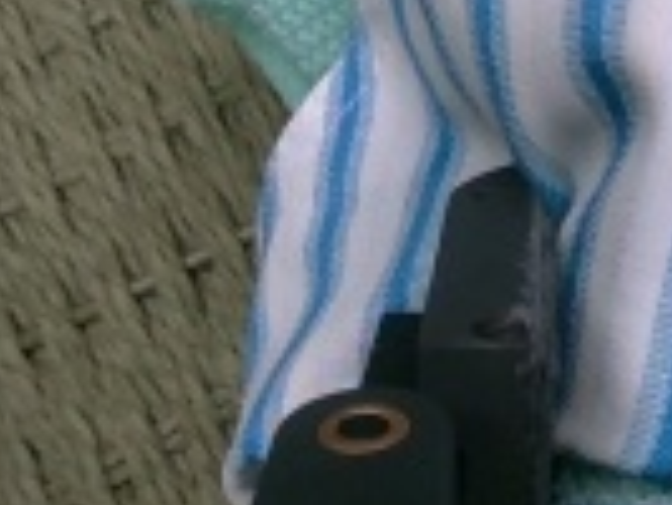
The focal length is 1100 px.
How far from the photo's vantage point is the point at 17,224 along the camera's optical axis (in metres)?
0.21

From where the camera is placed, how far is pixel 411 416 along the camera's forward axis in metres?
0.07

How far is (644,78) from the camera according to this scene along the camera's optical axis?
8.0 cm

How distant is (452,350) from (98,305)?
0.456 ft

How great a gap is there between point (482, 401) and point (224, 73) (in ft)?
0.46

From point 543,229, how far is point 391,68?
24mm

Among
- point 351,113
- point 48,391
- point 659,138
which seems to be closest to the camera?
point 659,138

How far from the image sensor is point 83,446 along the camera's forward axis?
0.20 meters

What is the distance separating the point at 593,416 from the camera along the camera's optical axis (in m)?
0.09

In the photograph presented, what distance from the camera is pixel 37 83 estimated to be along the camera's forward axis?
21.4 centimetres

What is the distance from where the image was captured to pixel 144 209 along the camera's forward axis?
0.21m

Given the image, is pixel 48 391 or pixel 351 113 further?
pixel 48 391

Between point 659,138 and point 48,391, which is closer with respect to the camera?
point 659,138

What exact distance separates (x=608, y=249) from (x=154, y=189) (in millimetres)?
133

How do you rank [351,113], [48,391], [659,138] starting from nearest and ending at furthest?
[659,138] → [351,113] → [48,391]

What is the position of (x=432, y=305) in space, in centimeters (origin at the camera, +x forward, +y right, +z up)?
(8.0, 0.7, -0.4)

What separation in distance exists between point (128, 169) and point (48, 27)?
32mm

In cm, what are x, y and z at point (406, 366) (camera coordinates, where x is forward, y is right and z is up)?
(8.4, 0.6, -0.9)

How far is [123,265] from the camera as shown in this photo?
0.20m

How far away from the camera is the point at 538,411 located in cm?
7.7

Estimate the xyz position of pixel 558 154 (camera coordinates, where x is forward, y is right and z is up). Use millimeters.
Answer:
(91, 19, 8)
